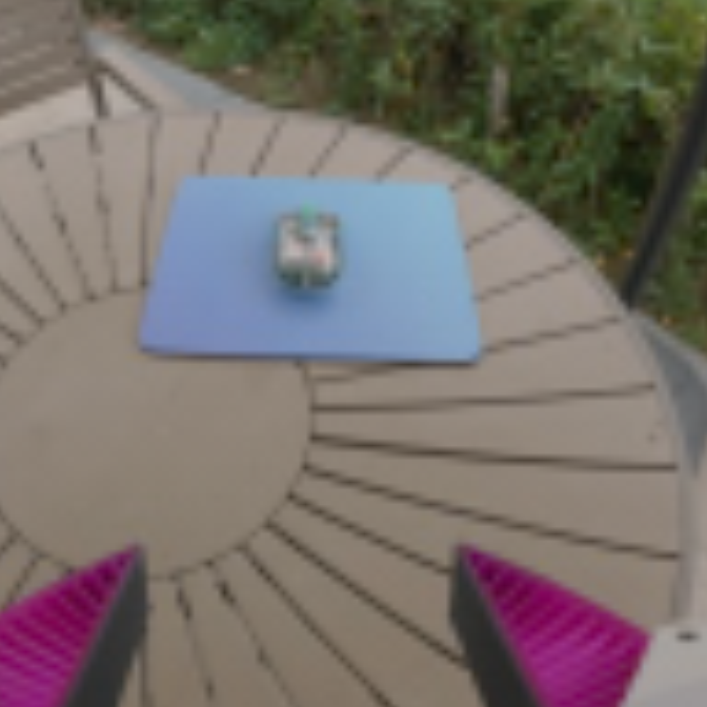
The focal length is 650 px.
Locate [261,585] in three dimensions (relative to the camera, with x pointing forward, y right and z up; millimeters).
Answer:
(373, -54, -142)

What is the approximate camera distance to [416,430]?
449 mm

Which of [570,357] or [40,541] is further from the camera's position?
[570,357]

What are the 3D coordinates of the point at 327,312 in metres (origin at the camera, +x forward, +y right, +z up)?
(0.504, -0.020, 0.032)

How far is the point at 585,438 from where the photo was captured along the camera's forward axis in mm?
453

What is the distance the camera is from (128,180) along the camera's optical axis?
0.60 meters

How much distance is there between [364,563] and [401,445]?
0.09 meters

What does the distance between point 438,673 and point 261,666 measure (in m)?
0.10

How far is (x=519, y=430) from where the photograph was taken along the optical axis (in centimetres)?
45.4

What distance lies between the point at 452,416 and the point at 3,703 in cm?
39.4

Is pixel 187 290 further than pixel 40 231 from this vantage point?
No

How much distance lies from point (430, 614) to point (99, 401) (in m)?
0.27

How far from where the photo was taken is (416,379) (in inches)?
18.79

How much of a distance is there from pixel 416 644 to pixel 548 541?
0.369 ft

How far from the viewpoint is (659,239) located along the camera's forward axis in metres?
0.94

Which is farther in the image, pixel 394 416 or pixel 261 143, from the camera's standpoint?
pixel 261 143

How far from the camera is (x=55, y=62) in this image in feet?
3.20

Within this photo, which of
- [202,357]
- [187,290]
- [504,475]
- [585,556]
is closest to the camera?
[585,556]

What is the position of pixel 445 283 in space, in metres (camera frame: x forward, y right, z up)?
(0.533, 0.077, 0.058)

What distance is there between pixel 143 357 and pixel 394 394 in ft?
0.62

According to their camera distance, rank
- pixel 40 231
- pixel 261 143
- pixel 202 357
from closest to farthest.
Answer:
1. pixel 202 357
2. pixel 40 231
3. pixel 261 143

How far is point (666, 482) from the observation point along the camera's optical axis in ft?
1.41

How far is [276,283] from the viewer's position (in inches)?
20.47
